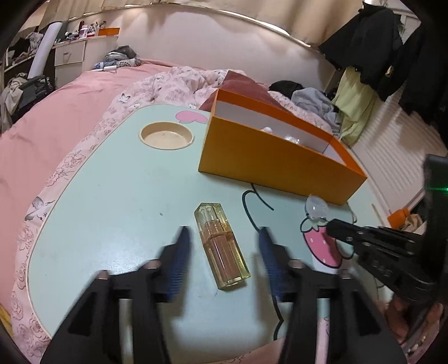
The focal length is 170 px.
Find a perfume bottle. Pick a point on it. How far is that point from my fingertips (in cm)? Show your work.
Where the fingertips would meet: pixel (222, 232), depth ≈ 13.1 cm
Perfume bottle: pixel (222, 246), depth ≈ 11.7 cm
Ahead = object depth − fingertip depth = 11.7 − 13.1 = -1.4 cm
Right of the fingertips ≈ 0.0 cm
Down from the fingertips ≈ 0.7 cm
Straight-line distance = √(ahead² + right² + down²) = √((-1.4)² + 0.0² + 0.7²) = 1.6 cm
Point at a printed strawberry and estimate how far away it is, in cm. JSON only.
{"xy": [322, 246], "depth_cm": 16.5}
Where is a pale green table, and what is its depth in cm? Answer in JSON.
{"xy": [112, 202], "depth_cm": 13.0}
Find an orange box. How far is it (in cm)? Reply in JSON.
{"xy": [276, 165], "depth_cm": 18.0}
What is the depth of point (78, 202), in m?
0.115
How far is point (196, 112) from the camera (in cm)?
30.7
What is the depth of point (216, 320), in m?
0.092
